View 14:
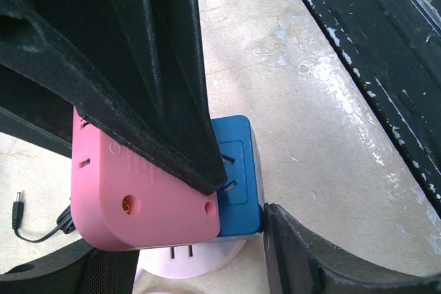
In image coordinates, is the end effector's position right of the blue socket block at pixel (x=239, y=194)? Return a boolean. false
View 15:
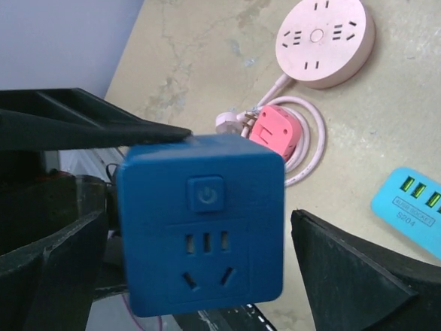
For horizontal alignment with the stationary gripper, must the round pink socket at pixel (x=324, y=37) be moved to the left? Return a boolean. true
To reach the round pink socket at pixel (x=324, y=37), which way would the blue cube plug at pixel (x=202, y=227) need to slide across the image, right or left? right
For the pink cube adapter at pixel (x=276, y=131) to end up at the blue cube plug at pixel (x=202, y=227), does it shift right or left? left
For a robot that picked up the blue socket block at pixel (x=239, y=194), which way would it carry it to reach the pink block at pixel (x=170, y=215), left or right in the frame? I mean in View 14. left
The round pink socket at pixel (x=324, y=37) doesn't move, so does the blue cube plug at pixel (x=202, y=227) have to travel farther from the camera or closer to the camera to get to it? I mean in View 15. farther
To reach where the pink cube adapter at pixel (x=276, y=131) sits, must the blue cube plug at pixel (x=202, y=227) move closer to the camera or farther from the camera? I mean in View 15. farther
